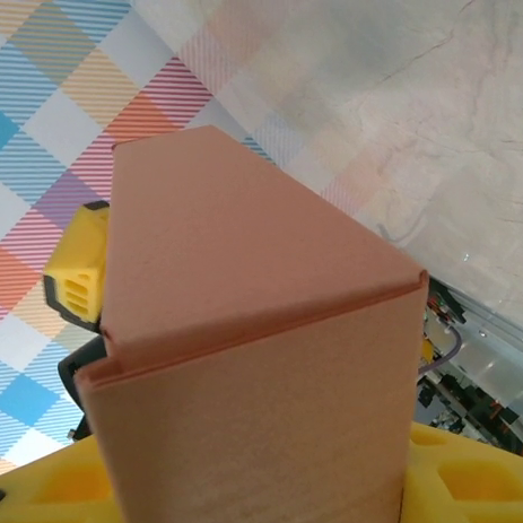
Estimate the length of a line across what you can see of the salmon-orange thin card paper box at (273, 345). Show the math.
Actual span ≈ 3.8 cm
Edge pixels: (102, 326), (417, 362)
Span in the image = √((417 - 102)² + (362 - 326)²) = 317 px
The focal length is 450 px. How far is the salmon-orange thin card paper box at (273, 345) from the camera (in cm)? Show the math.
Depth = focal length · actual span / span in the image = 450 · 3.8 / 317 = 5.4 cm
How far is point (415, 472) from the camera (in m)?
0.066
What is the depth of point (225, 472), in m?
0.054
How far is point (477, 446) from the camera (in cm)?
7.3
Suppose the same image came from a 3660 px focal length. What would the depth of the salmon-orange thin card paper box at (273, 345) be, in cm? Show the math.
Depth = focal length · actual span / span in the image = 3660 · 3.8 / 317 = 43.9 cm
